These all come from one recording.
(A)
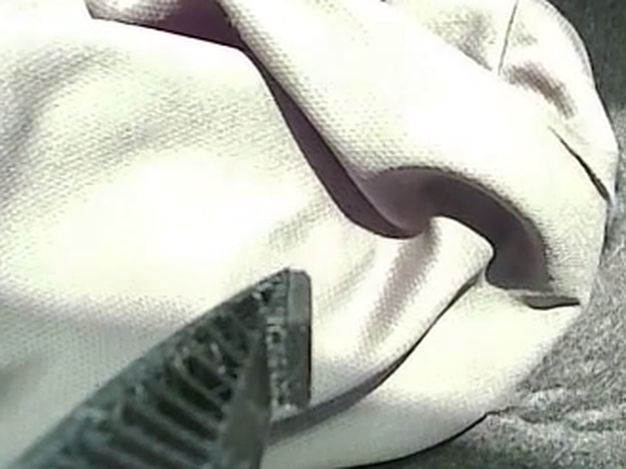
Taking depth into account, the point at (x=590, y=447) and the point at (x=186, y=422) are 0.19 metres apart.
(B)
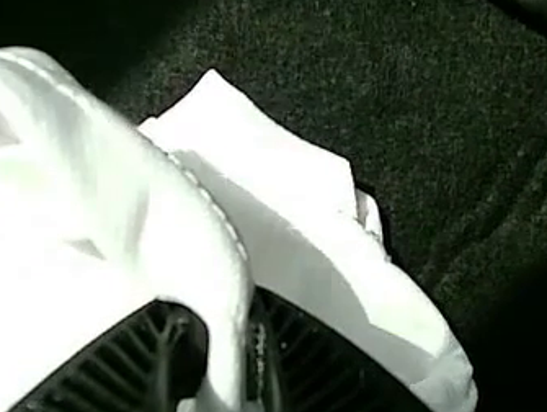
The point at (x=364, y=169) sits 0.18 metres from the camera.
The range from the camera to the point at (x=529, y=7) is 0.17 metres.
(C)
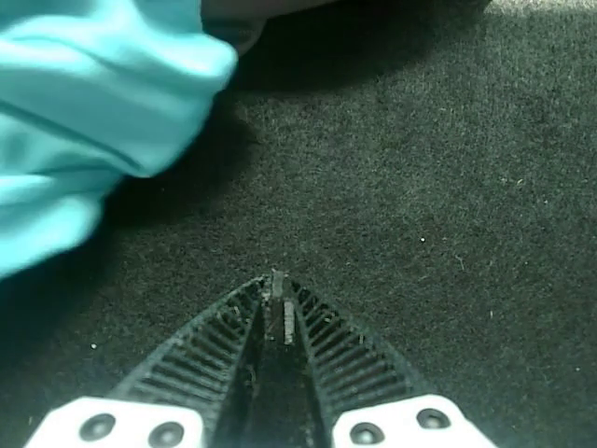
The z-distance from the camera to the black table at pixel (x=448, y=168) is 0.15 metres.
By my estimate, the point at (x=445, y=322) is 0.15 metres from the camera.
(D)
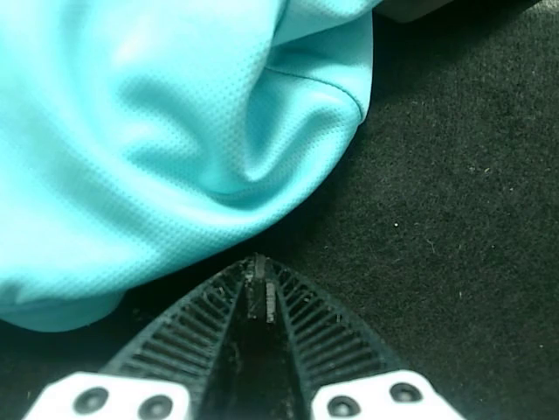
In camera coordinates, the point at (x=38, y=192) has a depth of 0.12 metres.
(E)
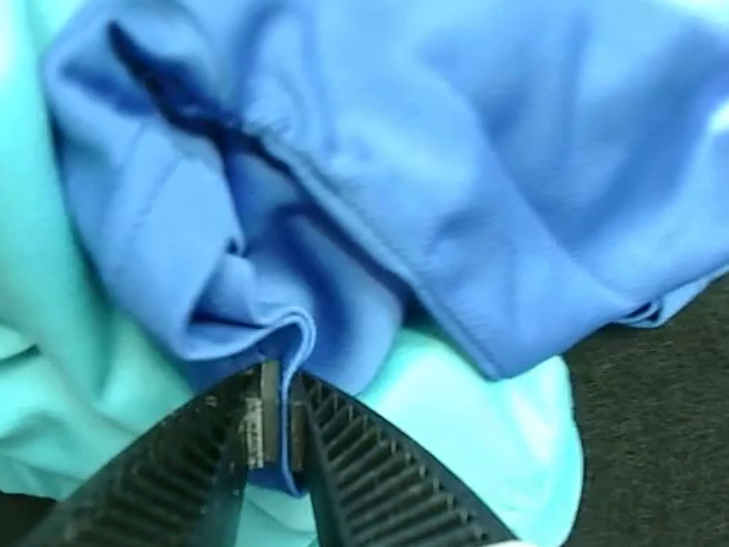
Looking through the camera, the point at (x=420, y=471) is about 0.10 metres away.
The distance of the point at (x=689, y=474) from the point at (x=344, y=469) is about 0.13 metres.
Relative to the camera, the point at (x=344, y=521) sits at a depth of 0.09 metres.
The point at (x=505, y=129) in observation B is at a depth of 0.18 metres.
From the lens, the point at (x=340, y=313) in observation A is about 0.23 metres away.
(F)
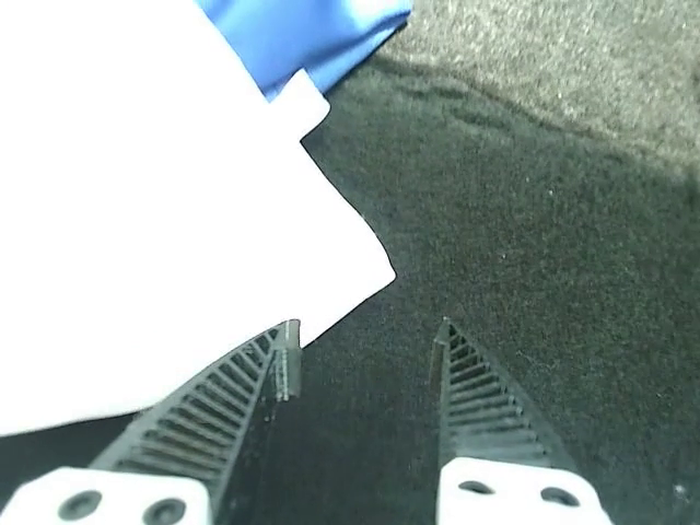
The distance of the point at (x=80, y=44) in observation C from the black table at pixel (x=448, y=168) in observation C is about 0.12 metres.
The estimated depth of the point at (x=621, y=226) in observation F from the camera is 0.18 metres.
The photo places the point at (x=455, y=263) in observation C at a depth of 0.15 metres.
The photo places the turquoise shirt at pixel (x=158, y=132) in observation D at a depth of 0.12 metres.
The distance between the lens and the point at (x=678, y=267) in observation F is 0.18 metres.
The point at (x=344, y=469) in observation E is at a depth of 0.10 metres.
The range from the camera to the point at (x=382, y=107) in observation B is 0.18 metres.
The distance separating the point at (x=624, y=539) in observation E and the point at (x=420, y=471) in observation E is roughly 0.13 metres.
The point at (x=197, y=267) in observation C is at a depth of 0.15 metres.
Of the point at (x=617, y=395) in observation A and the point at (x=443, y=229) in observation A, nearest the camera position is the point at (x=443, y=229) in observation A.
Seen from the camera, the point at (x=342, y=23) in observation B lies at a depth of 0.18 metres.
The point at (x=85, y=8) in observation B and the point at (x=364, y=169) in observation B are 0.08 metres apart.
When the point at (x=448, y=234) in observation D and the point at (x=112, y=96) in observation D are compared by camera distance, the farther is the point at (x=448, y=234) in observation D.
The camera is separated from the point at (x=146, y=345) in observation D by 0.09 metres.
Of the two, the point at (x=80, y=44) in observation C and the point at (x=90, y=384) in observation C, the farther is the point at (x=90, y=384) in observation C.
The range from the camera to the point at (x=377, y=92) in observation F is 0.17 metres.
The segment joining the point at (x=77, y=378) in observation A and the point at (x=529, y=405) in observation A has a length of 0.13 metres.
